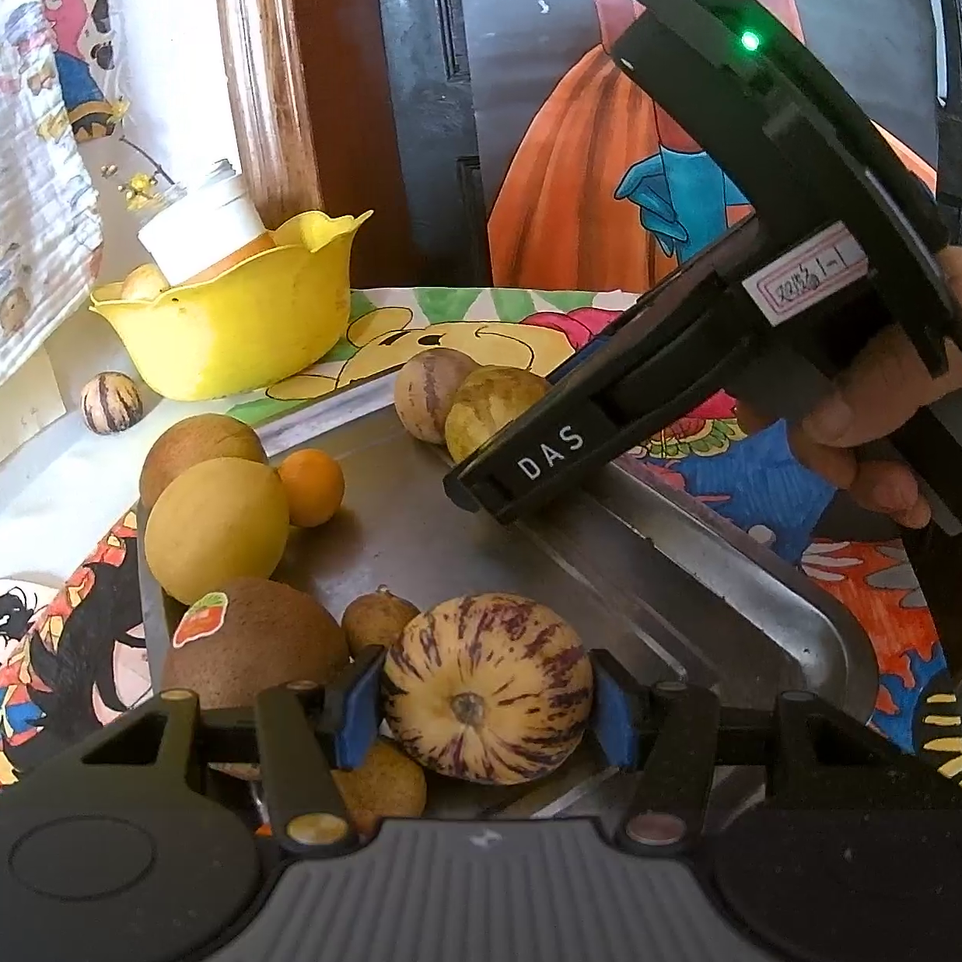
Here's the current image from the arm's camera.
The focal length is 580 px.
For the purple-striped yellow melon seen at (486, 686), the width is 5 centimeters.
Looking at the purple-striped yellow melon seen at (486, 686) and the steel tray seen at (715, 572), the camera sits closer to the purple-striped yellow melon.
